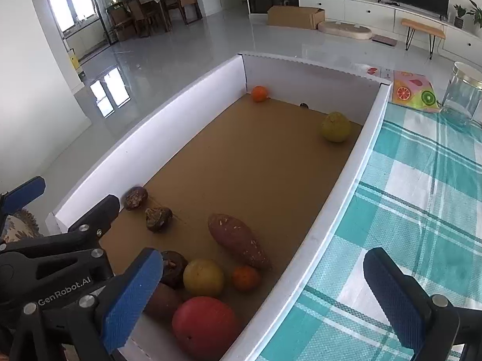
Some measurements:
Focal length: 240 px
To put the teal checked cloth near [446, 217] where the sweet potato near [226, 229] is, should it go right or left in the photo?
Left.
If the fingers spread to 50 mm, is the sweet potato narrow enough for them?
Yes.
